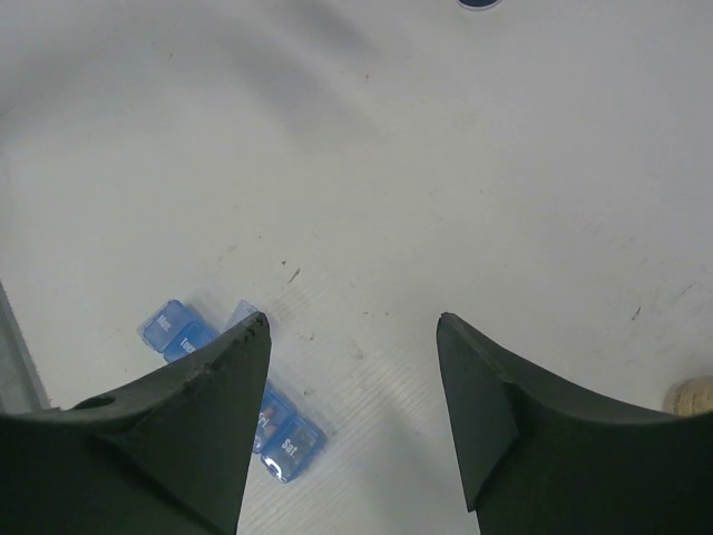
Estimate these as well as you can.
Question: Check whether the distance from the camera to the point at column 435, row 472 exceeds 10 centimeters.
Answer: Yes

